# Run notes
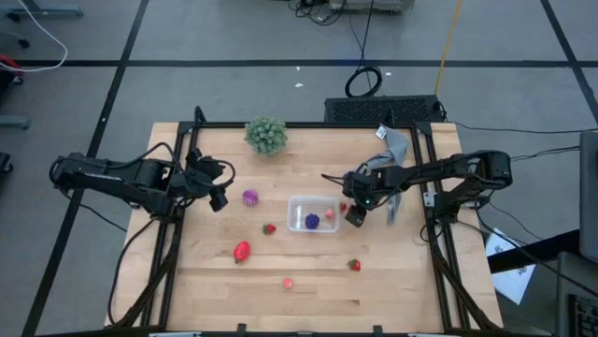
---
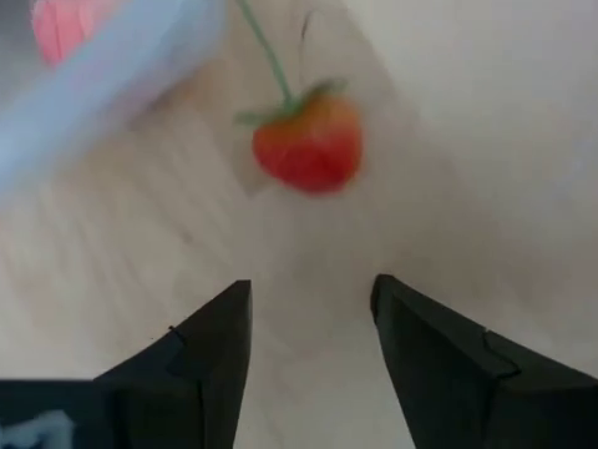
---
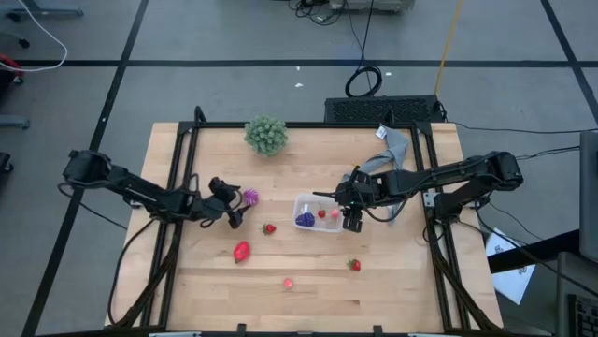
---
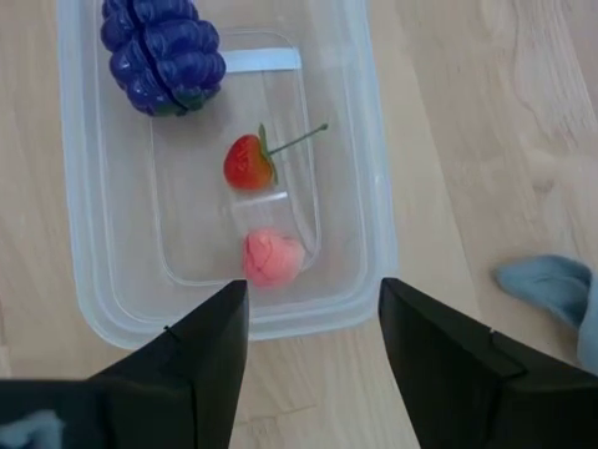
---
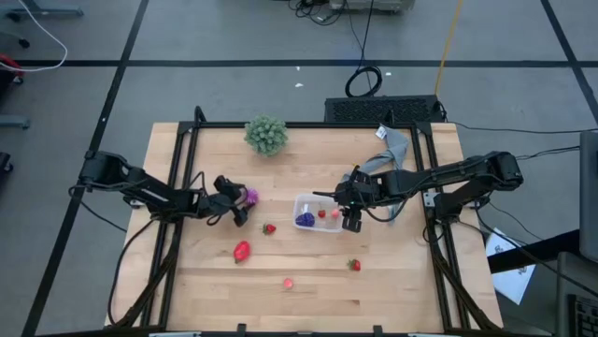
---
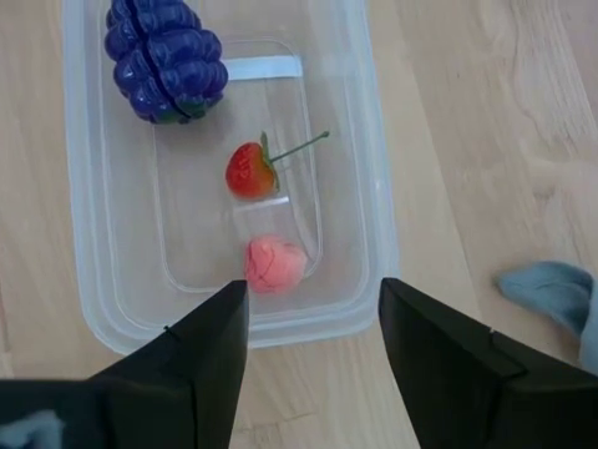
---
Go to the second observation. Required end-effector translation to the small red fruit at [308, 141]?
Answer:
left by 0.4cm / up by 4.3cm / back by 1.2cm
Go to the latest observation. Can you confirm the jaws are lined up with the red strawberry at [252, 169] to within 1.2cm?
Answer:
no
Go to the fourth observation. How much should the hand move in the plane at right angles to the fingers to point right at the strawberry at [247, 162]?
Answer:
left by 2.3cm / up by 1.7cm
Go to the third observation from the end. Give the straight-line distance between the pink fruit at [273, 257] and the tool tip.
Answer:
7.2cm
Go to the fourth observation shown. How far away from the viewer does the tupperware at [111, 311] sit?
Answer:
19.6cm
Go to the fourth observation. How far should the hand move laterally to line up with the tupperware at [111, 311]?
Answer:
left by 9.0cm
